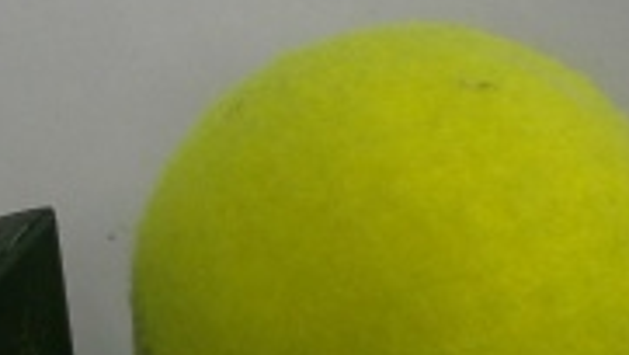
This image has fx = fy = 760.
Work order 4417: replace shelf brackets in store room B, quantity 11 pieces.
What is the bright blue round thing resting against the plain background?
It's a yellow-green ball, not blue.

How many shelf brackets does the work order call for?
11 pieces

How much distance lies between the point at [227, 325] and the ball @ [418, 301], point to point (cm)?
1.8 centimeters

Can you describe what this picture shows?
A close-up of a fuzzy yellow-green ball against a plain grey background, with part of a dark object at the lower left.

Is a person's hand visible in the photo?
No, there is no hand in view.

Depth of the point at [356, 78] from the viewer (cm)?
7.4 centimeters

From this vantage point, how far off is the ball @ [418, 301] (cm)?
6.4 centimeters

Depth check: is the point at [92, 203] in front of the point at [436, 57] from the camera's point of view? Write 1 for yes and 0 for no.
0

